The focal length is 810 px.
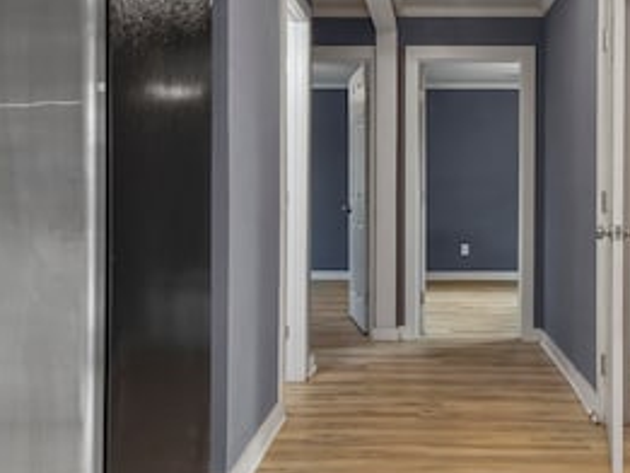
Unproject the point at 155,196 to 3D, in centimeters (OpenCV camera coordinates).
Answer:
(-39, -10, 214)

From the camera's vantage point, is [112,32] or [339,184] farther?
[339,184]

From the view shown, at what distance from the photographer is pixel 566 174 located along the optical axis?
4651mm

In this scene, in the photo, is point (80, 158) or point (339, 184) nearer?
point (80, 158)

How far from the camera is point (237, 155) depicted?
2.98m

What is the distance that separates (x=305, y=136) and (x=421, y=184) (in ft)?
5.11

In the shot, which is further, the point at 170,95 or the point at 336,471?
the point at 336,471

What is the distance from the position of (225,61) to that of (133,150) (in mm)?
979

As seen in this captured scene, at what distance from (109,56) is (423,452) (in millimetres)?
2152

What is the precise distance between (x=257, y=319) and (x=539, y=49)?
3312 millimetres

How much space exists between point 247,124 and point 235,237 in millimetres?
456

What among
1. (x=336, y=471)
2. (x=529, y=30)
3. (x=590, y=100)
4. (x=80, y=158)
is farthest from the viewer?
(x=529, y=30)

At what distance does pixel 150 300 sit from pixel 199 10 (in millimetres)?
920

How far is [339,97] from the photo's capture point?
939cm

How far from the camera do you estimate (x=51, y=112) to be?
5.85ft

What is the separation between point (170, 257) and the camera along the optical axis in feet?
7.42

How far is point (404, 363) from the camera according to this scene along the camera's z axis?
5028mm

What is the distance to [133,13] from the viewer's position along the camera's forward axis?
6.40 ft

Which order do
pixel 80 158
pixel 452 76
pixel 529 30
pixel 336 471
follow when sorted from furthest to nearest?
pixel 452 76 → pixel 529 30 → pixel 336 471 → pixel 80 158

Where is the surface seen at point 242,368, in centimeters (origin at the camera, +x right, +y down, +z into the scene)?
(-26, 48, 310)

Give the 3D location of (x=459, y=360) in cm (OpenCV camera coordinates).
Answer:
(91, 78, 506)

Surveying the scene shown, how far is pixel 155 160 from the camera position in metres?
2.12

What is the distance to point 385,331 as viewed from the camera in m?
5.81
